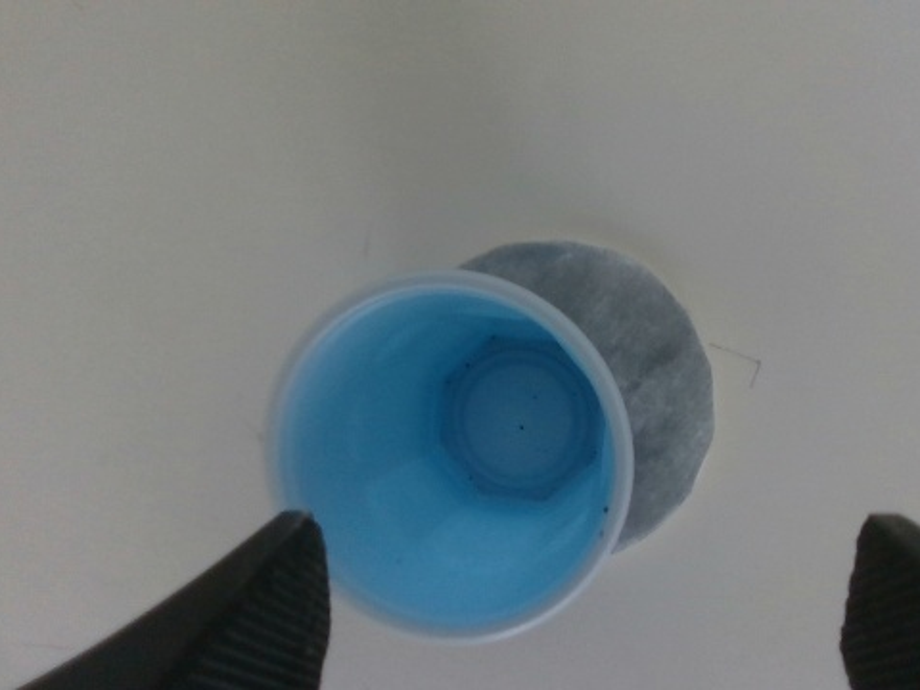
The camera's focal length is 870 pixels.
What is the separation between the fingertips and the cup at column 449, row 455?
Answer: 12.8 cm.
